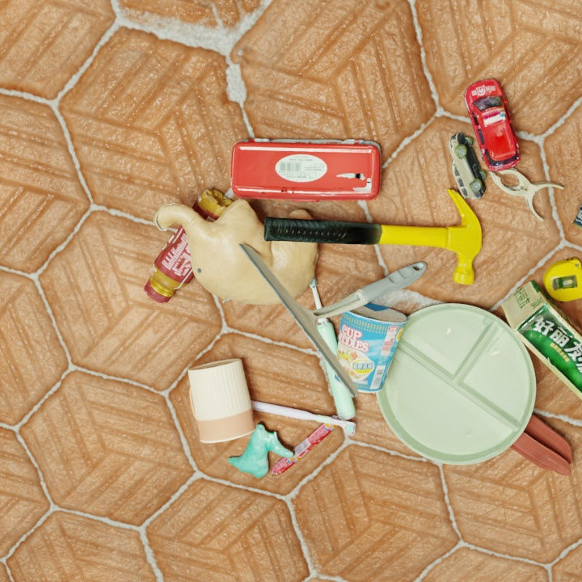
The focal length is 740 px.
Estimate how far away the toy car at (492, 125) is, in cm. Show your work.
Opposite edges: (480, 80), (506, 169)
Real span: about 11.9 cm
Span in the image = sqrt((506 - 480)^2 + (169 - 80)^2) = 93 px
Depth = focal length * real span / span in the image = 740 * 11.9 / 93 = 94.7 cm
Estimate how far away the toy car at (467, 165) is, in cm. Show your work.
Opposite edges: (455, 134), (478, 198)
Real span: about 9.1 cm
Span in the image = sqrt((478 - 455)^2 + (198 - 134)^2) = 68 px
Depth = focal length * real span / span in the image = 740 * 9.1 / 68 = 99.0 cm
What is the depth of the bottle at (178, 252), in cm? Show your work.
Opposite edges: (223, 193), (153, 299)
Real span: about 17.6 cm
Span in the image = sqrt((223 - 153)^2 + (299 - 193)^2) = 127 px
Depth = focal length * real span / span in the image = 740 * 17.6 / 127 = 102.6 cm
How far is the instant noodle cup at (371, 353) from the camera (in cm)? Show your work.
Opposite edges: (388, 307), (358, 389)
Real span: about 12.3 cm
Span in the image = sqrt((388 - 358)^2 + (389 - 307)^2) = 87 px
Depth = focal length * real span / span in the image = 740 * 12.3 / 87 = 104.6 cm
